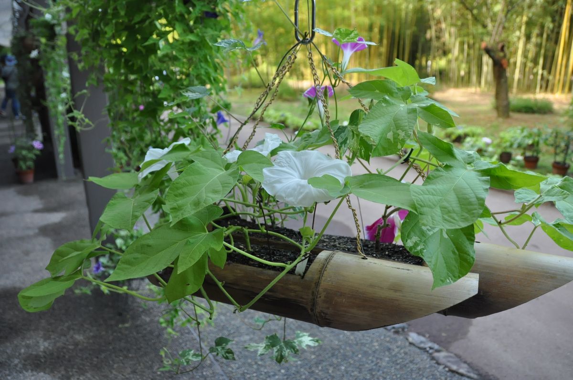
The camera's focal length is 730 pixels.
Report the depth value at the spot at (448, 206). In cm, please. Number only. -> 73.4
Checking: how far is the white morning glory flower at pixel (299, 176) from my camera right now? In cm, please. Number only. -> 85.6
Next, the distance between the white morning glory flower at pixel (299, 176) and the bamboo tube planter at pixel (343, 292). In cm, please. Number only. -> 14.6
Give an estimate of the distance between the spot at (448, 206) and the spot at (239, 275). In cm, please. Number only. -> 30.2
Estimate the distance between the camera and the spot at (239, 275). In cm, please. Number only. -> 91.8
What depth would a depth sensor at the camera report for the bamboo tube planter at pixel (343, 292)? In cm, please. Number only. -> 81.1
Could you tell me how far apart the spot at (69, 273) and the spot at (132, 259) really are? In cm, please. Number only. -> 15.3
Depth reading at the spot at (69, 273)? In cm, please. Number only. -> 92.6
